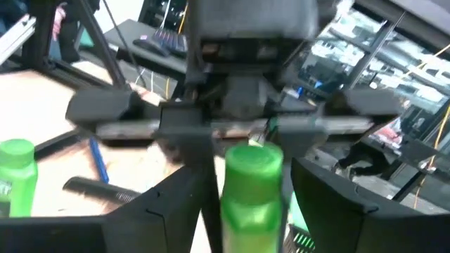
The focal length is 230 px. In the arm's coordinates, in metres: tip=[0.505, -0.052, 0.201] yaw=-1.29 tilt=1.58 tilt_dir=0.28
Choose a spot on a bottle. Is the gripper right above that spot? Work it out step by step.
Bottle: at (250, 202)
Going straight down, the gripper lands at: (251, 165)
Error right in the picture ≈ -0.002 m
Error up in the picture ≈ -0.026 m
Picture right, in the arm's axes = (cos(yaw), sin(yaw)) = (cos(-1.29), sin(-1.29)) = (0.277, -0.961)
Picture up, in the arm's axes = (-sin(yaw), cos(yaw)) = (0.961, 0.277)
Move = error right * picture right + error up * picture up = -0.002 * (0.277, -0.961) + (-0.026) * (0.961, 0.277) = (-0.026, -0.005) m
Goal = tip + move = (0.505, -0.052) + (-0.026, -0.005) = (0.479, -0.057) m
Length of the move = sqrt((-0.026)^2 + (-0.005)^2) = 0.026 m
Lined up (within 0.02 m)? 0.026 >= 0.02, so no
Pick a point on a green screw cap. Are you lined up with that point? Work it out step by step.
Green screw cap: at (16, 147)
Going straight down, the gripper lands at: (251, 165)
Error right in the picture ≈ -0.160 m
Error up in the picture ≈ 0.076 m
Picture right, in the arm's axes = (cos(yaw), sin(yaw)) = (cos(-1.29), sin(-1.29)) = (0.277, -0.961)
Picture up, in the arm's axes = (-sin(yaw), cos(yaw)) = (0.961, 0.277)
Move = error right * picture right + error up * picture up = -0.160 * (0.277, -0.961) + 0.076 * (0.961, 0.277) = (0.029, 0.175) m
Goal = tip + move = (0.505, -0.052) + (0.029, 0.175) = (0.534, 0.123) m
Length of the move = sqrt(0.029^2 + 0.175^2) = 0.177 m
Lined up (within 0.02 m)? 0.177 >= 0.02, so no
